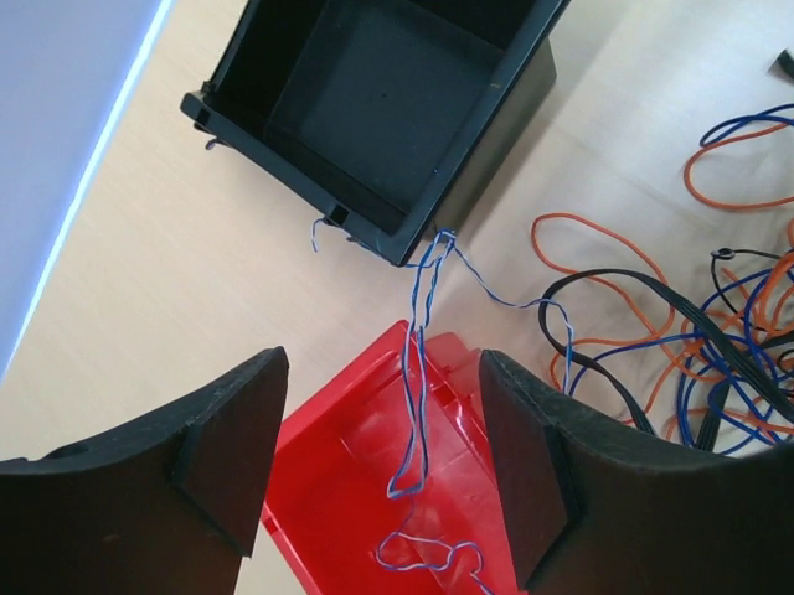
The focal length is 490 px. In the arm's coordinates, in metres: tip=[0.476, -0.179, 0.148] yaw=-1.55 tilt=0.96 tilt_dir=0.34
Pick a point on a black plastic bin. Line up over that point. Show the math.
Black plastic bin: pixel (385, 108)
Where the gripper would land: (485, 334)
Offset right in the picture ≈ -0.053 m
Offset up in the picture ≈ 0.127 m
Picture right, in the arm's axes = (cos(yaw), sin(yaw)) = (cos(-1.55), sin(-1.55)) = (0.021, -1.000)
Picture up, in the arm's axes = (-sin(yaw), cos(yaw)) = (1.000, 0.021)
Move = offset right × picture right + offset up × picture up = -0.053 × (0.021, -1.000) + 0.127 × (1.000, 0.021) = (0.126, 0.056) m
Goal = tip + move = (0.476, -0.179) + (0.126, 0.056) = (0.602, -0.123) m
Distance to move = √(0.126² + 0.056²) = 0.138 m
Already lined up (within 0.02 m)? 0.138 ≥ 0.02, so no
